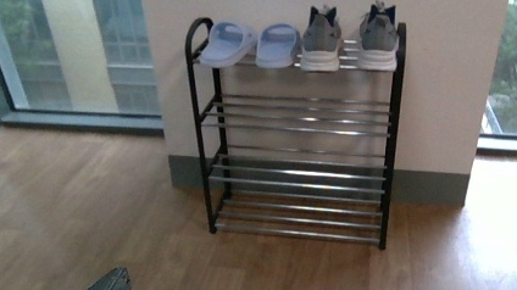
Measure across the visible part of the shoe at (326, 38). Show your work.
True size ~ 7.8 cm
Edge pixels: (304, 37), (340, 40)
Apparent size = sqrt((340 - 304)**2 + (40 - 37)**2) = 36 px
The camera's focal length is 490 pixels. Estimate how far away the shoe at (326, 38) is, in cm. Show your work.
Depth = focal length * true size / apparent size = 490 * 7.8 / 36 = 106.2 cm
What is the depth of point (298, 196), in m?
1.450
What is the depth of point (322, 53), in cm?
103.2
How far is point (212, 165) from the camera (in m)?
1.375
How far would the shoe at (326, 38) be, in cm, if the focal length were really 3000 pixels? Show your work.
Depth = focal length * true size / apparent size = 3000 * 7.8 / 36 = 650.0 cm
